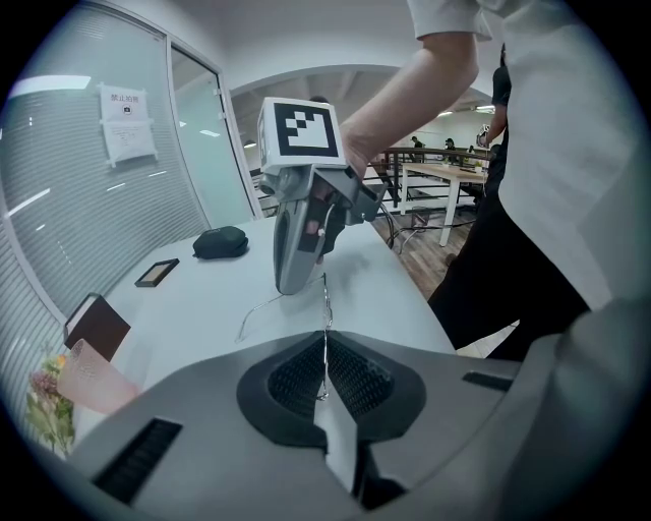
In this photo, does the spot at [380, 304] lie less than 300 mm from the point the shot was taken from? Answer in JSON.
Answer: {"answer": true}
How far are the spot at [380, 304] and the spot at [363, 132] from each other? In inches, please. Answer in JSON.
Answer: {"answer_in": 8.2}
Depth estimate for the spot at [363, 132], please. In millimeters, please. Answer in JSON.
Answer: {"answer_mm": 149}
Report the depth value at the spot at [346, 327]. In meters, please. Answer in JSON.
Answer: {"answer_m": 0.162}
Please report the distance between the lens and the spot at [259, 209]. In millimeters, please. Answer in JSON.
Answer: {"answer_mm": 2169}
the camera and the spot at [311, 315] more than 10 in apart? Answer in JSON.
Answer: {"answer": false}
